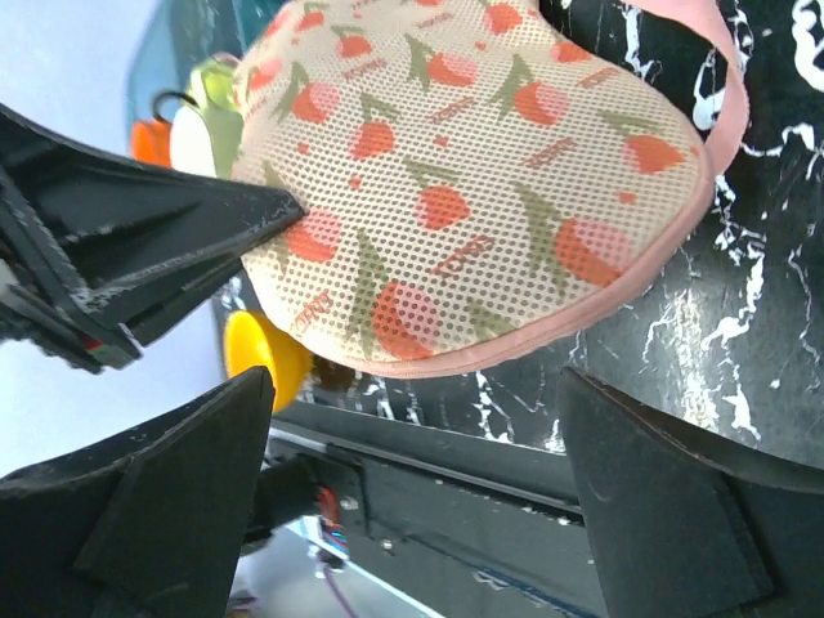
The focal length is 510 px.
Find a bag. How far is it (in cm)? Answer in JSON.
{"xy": [496, 186], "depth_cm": 18.0}
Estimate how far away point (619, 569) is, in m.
0.104
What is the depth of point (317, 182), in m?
0.197
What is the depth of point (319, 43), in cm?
25.3
